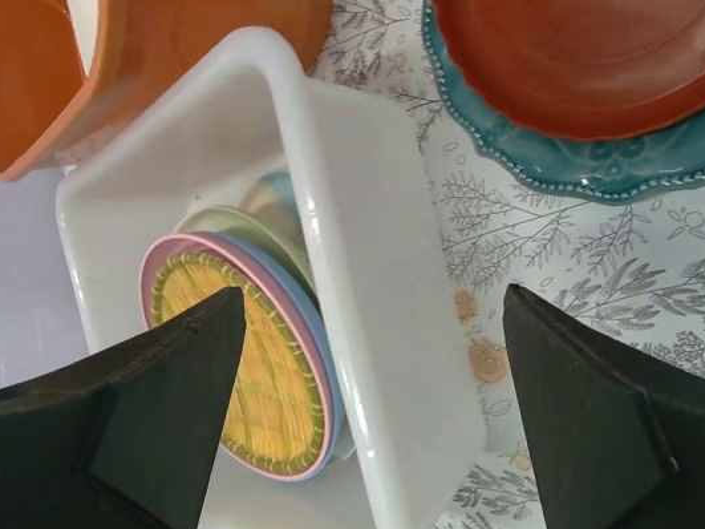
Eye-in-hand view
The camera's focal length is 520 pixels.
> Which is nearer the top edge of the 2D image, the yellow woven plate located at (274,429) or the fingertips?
the fingertips
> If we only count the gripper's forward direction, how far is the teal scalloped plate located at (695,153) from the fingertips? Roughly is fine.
about 9 centimeters
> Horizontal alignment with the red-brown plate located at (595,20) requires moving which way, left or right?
right
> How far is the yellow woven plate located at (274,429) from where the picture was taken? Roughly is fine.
about 39 centimeters
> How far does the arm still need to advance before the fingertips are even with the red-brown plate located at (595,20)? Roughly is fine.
about 15 centimeters
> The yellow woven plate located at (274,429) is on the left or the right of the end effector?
left
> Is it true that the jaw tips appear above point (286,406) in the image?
yes
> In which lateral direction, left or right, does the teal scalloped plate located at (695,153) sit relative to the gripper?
right
